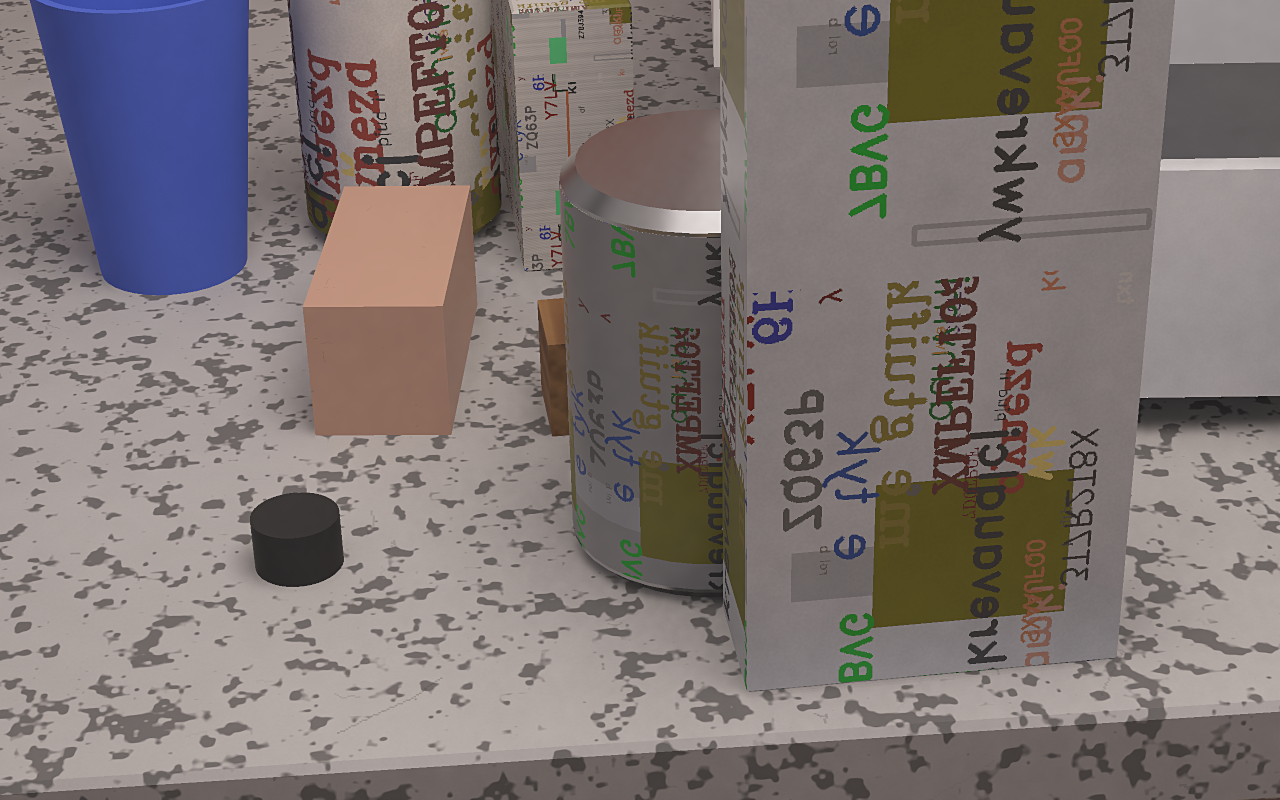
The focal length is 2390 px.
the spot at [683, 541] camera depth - 61 cm
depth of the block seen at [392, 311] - 68 cm
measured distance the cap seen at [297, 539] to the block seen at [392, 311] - 9 cm
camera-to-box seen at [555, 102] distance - 77 cm
